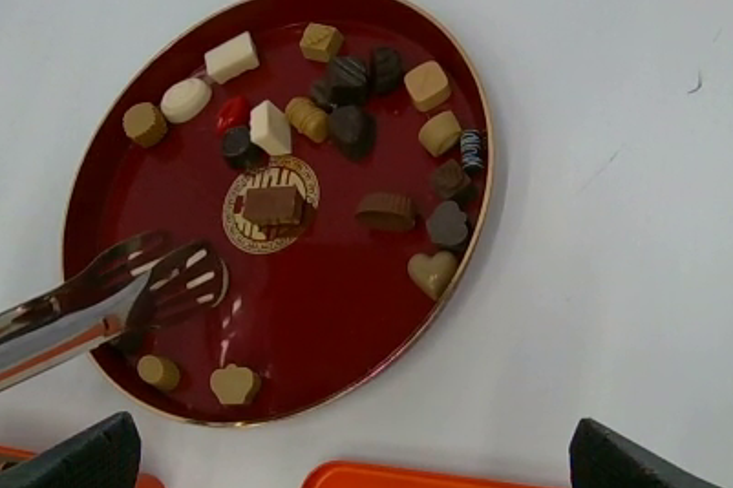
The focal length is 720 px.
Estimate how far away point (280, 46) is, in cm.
49.8
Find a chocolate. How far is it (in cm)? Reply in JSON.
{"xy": [351, 127], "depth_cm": 43.9}
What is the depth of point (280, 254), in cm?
45.2
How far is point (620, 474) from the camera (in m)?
0.12
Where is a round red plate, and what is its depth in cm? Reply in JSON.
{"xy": [318, 311], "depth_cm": 43.0}
